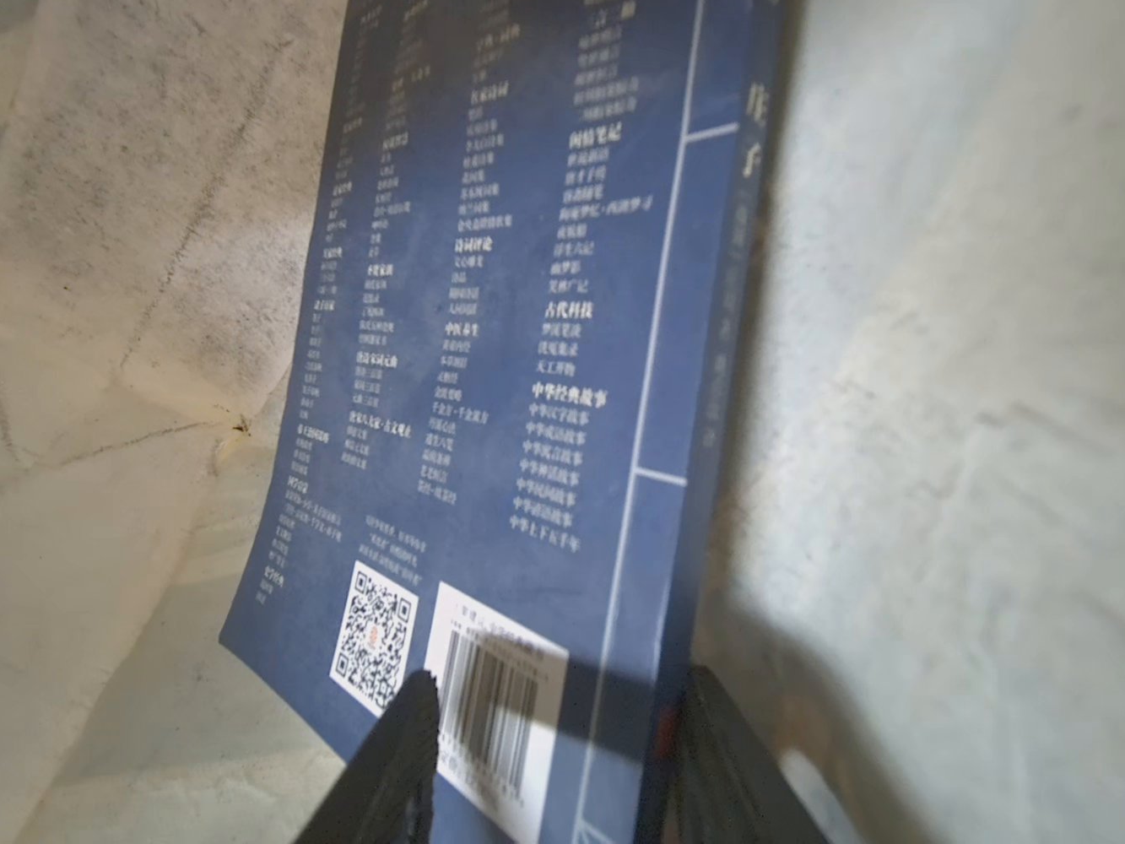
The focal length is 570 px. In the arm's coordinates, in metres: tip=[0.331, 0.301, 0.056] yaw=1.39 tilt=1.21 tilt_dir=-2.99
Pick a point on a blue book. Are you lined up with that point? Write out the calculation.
Blue book: at (486, 525)
Going straight down, the gripper lands at: (562, 681)
Gap right in the picture: about -0.015 m
Gap up in the picture: about 0.027 m
Picture right, in the arm's axes = (cos(yaw), sin(yaw)) = (cos(1.39), sin(1.39)) = (0.180, 0.984)
Picture up, in the arm's axes = (-sin(yaw), cos(yaw)) = (-0.984, 0.180)
Move = gap right * picture right + gap up * picture up = -0.015 * (0.180, 0.984) + 0.027 * (-0.984, 0.180) = (-0.029, -0.010) m
Target = tip + move = (0.331, 0.301) + (-0.029, -0.010) = (0.302, 0.291) m
Length of the move = sqrt((-0.029)^2 + (-0.010)^2) = 0.031 m
Lined up (within 0.02 m)? 0.031 >= 0.02, so no
